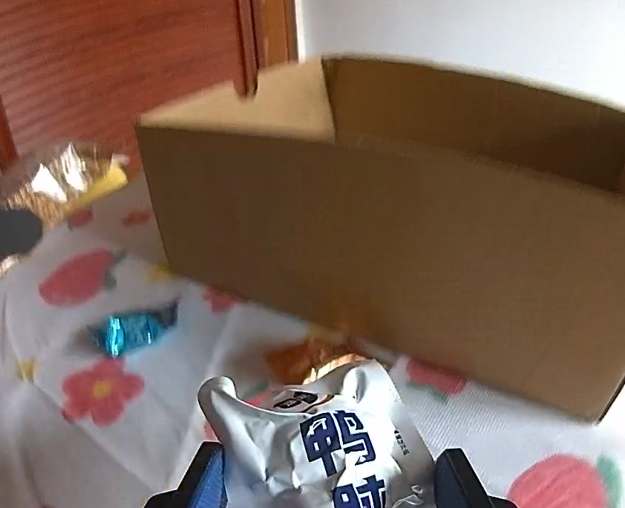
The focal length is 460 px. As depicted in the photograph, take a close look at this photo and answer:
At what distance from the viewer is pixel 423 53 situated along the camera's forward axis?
185.2 centimetres

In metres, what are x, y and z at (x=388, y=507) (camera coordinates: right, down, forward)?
(0.018, 0.060, 0.096)

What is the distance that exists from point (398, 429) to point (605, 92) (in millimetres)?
1908

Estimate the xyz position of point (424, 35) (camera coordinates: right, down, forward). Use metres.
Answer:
(0.470, -0.975, 1.804)

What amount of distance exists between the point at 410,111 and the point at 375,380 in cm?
33.9

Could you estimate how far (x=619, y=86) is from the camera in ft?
4.681

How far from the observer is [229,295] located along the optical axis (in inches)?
12.18

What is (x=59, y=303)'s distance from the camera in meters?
0.318

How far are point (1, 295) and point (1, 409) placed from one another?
14.5 centimetres

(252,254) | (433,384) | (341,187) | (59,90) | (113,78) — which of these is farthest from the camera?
(113,78)

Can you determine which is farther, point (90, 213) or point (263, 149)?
point (90, 213)

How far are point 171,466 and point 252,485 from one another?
121 millimetres

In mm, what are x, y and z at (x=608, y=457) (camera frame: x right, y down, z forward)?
(152, 97, 180)

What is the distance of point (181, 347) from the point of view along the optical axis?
26.8cm

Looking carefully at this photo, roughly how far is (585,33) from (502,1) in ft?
1.146

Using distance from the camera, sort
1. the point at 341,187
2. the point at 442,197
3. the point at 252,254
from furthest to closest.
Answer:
the point at 252,254
the point at 341,187
the point at 442,197

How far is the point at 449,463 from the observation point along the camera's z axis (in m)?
0.097

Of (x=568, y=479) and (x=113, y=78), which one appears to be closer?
(x=568, y=479)

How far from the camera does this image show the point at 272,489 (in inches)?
3.84

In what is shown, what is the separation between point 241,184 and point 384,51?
1958mm

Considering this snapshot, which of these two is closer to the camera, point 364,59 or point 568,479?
point 568,479

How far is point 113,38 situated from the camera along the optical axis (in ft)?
2.636

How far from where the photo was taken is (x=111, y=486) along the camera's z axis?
0.612 feet
